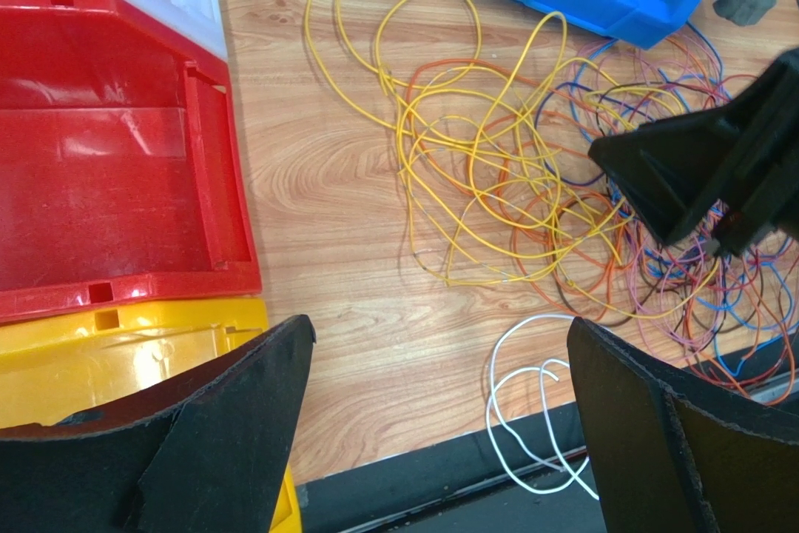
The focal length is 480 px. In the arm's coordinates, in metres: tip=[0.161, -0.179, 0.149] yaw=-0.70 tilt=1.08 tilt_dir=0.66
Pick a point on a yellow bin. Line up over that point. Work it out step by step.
Yellow bin: pixel (106, 355)
Going straight down, the gripper lands at: (349, 340)
Offset right in the picture: about -0.119 m
Offset up in the picture: about -0.010 m
Picture right, in the arm's axes = (cos(yaw), sin(yaw)) = (cos(-0.70), sin(-0.70)) = (0.765, -0.644)
Picture up, in the arm's axes = (-sin(yaw), cos(yaw)) = (0.644, 0.765)
Move = offset right * picture right + offset up * picture up = -0.119 * (0.765, -0.644) + (-0.010) * (0.644, 0.765) = (-0.097, 0.069) m
Goal = tip + move = (0.161, -0.179) + (-0.097, 0.069) = (0.064, -0.110) m
Length of the move = sqrt((-0.097)^2 + 0.069^2) = 0.119 m
Lined up before the move (within 0.02 m)? 0.119 >= 0.02, so no
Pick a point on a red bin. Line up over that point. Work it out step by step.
Red bin: pixel (85, 166)
Going straight down, the gripper lands at: (349, 340)
Offset right in the picture: about -0.138 m
Offset up in the picture: about 0.084 m
Picture right, in the arm's axes = (cos(yaw), sin(yaw)) = (cos(-0.70), sin(-0.70)) = (0.765, -0.644)
Picture up, in the arm's axes = (-sin(yaw), cos(yaw)) = (0.644, 0.765)
Move = offset right * picture right + offset up * picture up = -0.138 * (0.765, -0.644) + 0.084 * (0.644, 0.765) = (-0.051, 0.153) m
Goal = tip + move = (0.161, -0.179) + (-0.051, 0.153) = (0.110, -0.026) m
Length of the move = sqrt((-0.051)^2 + 0.153^2) = 0.161 m
Lined up before the move (within 0.02 m)? 0.161 >= 0.02, so no
